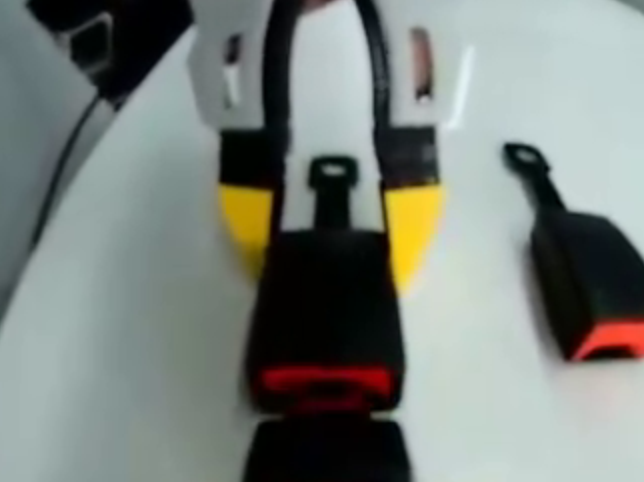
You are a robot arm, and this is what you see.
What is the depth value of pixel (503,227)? 20.9 cm
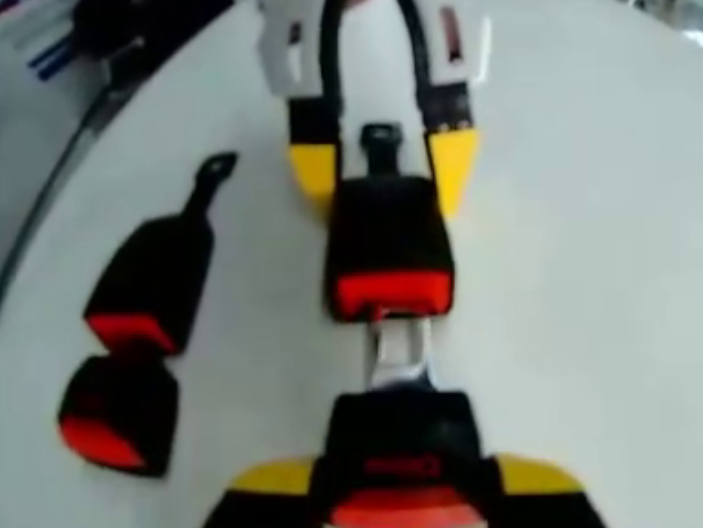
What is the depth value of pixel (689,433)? 11.2 cm
